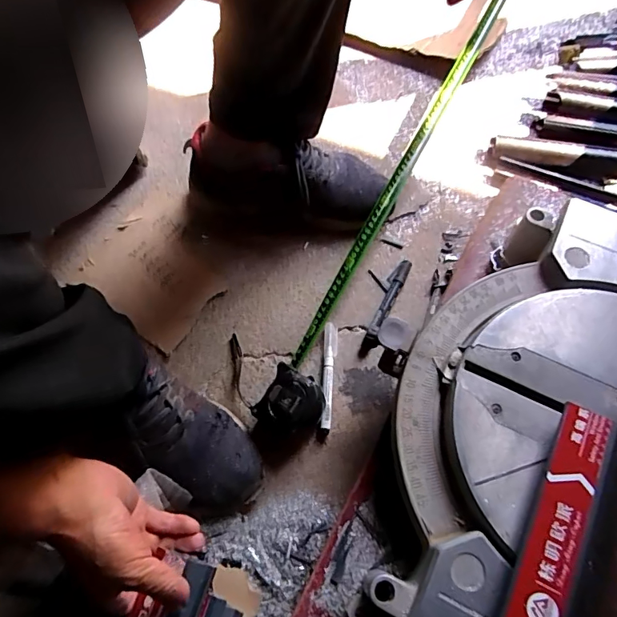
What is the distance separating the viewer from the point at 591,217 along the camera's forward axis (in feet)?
1.617

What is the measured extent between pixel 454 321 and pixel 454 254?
6.26 inches

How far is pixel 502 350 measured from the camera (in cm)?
42.9

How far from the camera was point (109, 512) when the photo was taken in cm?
35.1

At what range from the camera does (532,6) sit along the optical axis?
792 millimetres

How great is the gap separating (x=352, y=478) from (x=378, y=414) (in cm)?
7.7

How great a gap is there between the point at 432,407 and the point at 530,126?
488 mm

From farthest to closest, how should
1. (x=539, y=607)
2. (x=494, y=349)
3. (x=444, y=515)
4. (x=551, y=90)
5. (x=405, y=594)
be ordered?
(x=551, y=90)
(x=494, y=349)
(x=444, y=515)
(x=405, y=594)
(x=539, y=607)

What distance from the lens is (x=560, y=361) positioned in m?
0.421

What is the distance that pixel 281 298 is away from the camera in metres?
0.595

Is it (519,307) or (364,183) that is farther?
(364,183)

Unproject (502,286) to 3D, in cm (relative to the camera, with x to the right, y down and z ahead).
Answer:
(20.6, -2.2, 48.2)

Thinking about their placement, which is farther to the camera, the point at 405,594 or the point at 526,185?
the point at 526,185

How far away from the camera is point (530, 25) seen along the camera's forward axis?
771mm

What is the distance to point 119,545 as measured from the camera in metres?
0.342

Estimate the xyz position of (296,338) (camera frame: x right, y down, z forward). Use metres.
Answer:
(-0.013, 0.039, 0.573)

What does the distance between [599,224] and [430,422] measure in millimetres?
288

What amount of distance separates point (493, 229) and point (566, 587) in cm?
40.2

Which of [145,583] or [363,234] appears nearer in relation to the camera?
[145,583]

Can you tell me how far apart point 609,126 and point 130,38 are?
0.625 m

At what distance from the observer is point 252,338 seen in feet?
1.894

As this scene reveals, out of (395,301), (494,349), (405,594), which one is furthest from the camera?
(395,301)

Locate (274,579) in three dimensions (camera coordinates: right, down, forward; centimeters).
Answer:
(-3.3, 27.1, 45.3)
